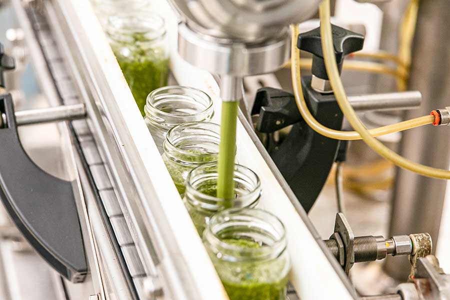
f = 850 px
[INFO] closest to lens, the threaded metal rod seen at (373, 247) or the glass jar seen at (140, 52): threaded metal rod
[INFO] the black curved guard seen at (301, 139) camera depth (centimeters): 80.7
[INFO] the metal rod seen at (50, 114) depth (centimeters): 82.3
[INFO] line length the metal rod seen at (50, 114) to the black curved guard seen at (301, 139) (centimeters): 24.4
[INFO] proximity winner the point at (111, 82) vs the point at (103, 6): point at (111, 82)
